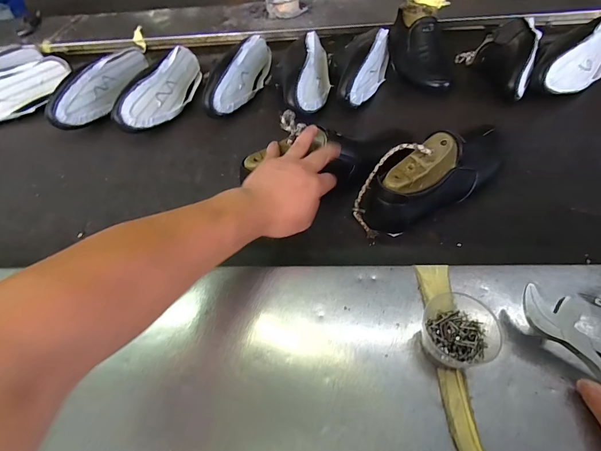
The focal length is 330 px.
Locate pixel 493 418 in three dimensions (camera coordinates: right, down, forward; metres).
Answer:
(0.164, 0.164, 0.283)

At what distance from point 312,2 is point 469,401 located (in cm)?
102.6

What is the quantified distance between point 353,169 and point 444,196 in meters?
0.128

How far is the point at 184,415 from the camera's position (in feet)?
1.002

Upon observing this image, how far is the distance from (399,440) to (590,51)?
737 mm

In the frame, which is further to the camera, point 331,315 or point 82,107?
point 82,107

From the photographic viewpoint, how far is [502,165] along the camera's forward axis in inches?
19.29

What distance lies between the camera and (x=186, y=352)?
0.338 m

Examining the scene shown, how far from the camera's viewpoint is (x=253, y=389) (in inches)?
12.26

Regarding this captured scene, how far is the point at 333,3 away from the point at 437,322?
938mm

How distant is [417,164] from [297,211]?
0.562ft

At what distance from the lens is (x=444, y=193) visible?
0.442 meters

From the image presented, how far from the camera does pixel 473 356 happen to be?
11.39 inches

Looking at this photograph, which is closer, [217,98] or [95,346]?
[95,346]

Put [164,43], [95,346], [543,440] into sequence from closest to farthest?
1. [95,346]
2. [543,440]
3. [164,43]

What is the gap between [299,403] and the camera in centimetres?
30.1

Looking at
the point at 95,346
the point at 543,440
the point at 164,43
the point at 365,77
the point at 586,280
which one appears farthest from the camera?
the point at 164,43

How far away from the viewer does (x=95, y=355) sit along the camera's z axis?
0.223 meters

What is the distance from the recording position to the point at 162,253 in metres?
0.266

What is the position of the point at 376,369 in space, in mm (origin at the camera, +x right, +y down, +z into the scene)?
(71, 135, 310)

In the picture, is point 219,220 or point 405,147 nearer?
point 219,220

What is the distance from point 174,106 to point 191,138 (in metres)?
0.094

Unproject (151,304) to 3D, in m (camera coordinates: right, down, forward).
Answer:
(-0.117, 0.062, 0.260)
